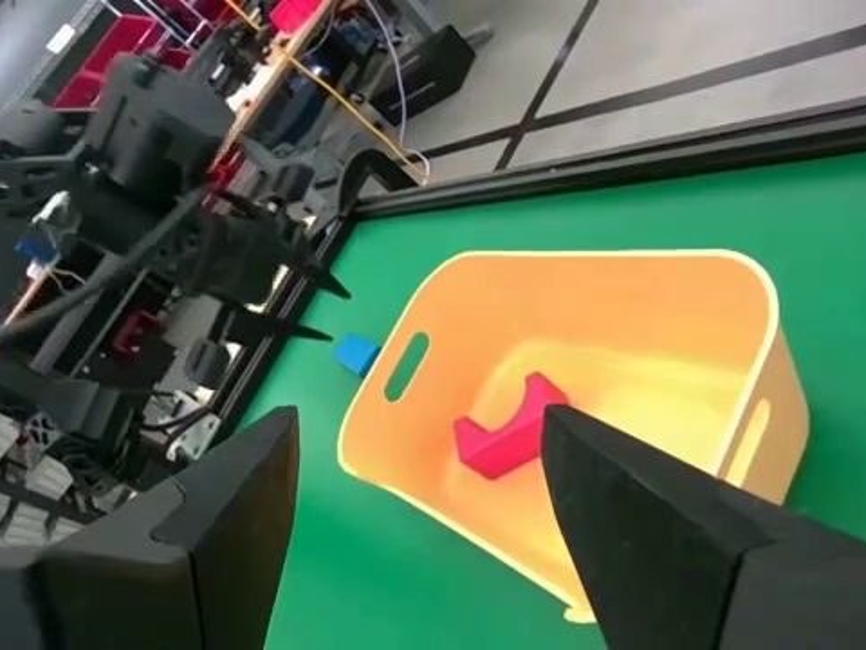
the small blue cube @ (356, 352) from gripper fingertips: 0.395 metres
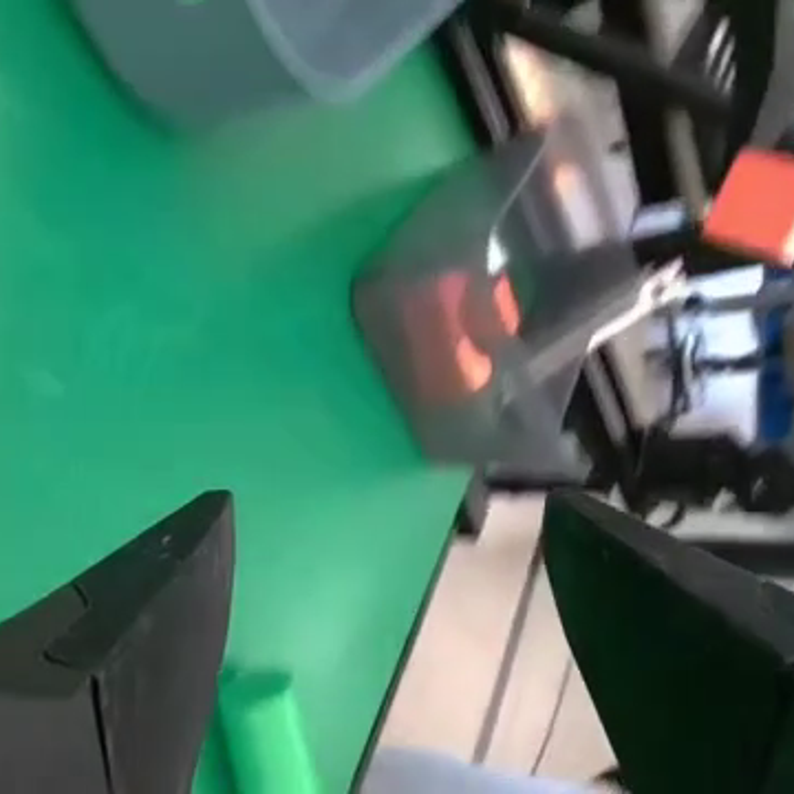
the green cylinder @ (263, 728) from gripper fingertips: 0.171 metres
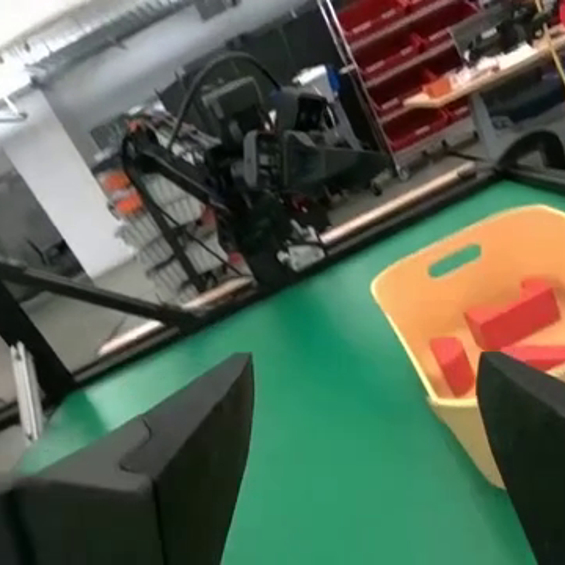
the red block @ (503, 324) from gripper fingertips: 0.285 metres
